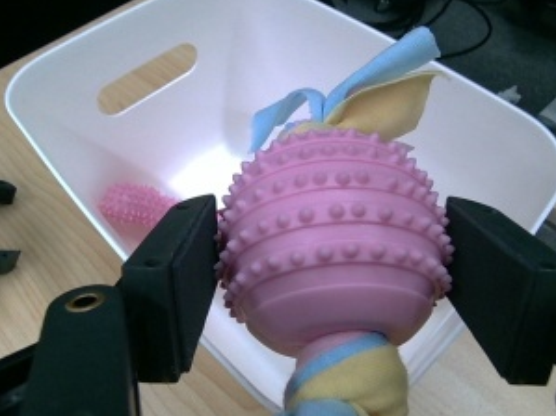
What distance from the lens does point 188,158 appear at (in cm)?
36.5

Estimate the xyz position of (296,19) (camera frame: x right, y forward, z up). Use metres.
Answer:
(0.013, 0.276, 0.129)

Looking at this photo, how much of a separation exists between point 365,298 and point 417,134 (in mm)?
203

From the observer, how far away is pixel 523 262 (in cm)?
6.9

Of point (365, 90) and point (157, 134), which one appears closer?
point (365, 90)

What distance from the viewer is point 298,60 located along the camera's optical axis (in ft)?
0.98

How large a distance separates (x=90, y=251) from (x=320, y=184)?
1.002ft

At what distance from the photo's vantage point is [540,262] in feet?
0.23

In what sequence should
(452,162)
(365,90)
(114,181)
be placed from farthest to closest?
1. (114,181)
2. (452,162)
3. (365,90)

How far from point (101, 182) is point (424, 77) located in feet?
0.85

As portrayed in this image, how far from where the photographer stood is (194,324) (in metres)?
0.08

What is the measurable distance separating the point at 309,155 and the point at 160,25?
23.6cm

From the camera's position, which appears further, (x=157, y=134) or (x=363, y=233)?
(x=157, y=134)

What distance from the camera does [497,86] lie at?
1.33m

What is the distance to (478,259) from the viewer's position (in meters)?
0.08

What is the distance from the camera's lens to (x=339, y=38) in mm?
257

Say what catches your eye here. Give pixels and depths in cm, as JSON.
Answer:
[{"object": "pink studded rubber ball", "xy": [331, 246], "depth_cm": 7.5}, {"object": "white plastic tub", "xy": [499, 147], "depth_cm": 21.2}]

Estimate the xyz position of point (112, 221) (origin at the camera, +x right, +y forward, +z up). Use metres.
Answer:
(-0.117, 0.291, -0.010)
